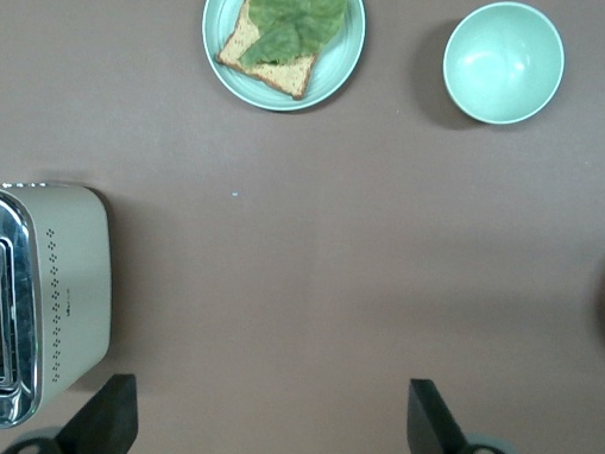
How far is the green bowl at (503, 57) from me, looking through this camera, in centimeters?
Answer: 56
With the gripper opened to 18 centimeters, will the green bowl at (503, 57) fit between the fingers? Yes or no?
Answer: Yes
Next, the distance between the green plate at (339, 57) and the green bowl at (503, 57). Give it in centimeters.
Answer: 20
